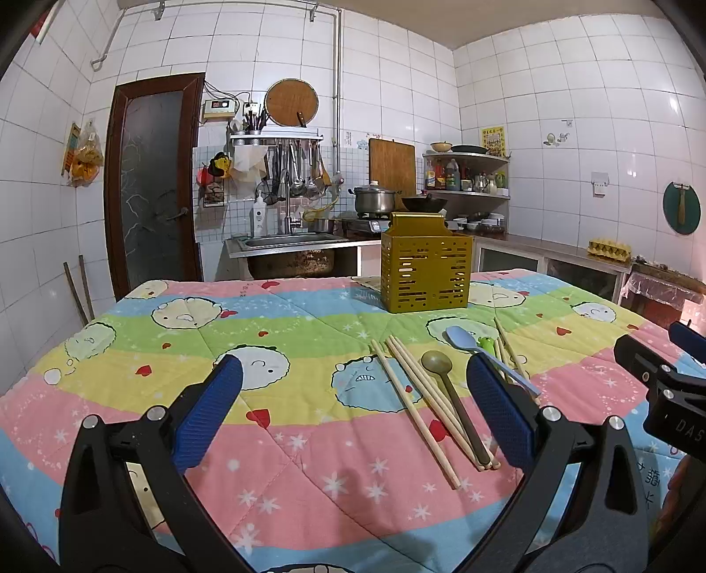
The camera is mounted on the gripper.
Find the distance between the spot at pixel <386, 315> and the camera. about 43 cm
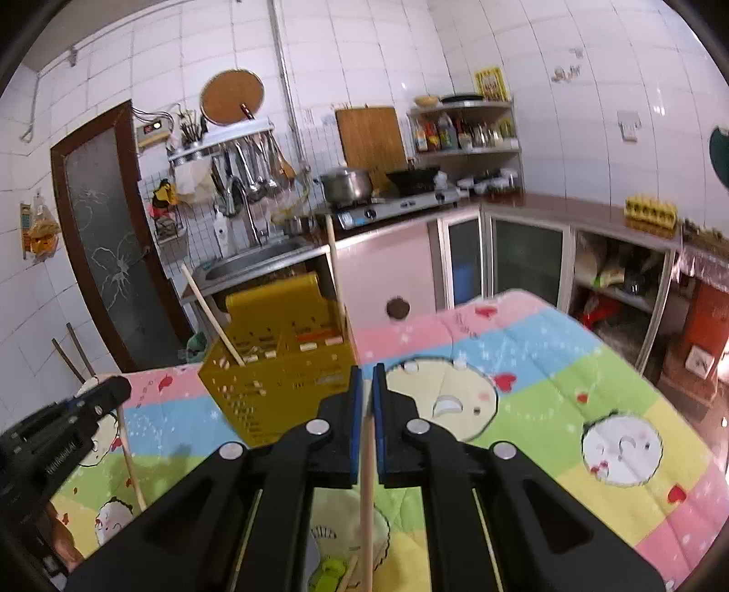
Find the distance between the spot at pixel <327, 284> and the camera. about 120 cm
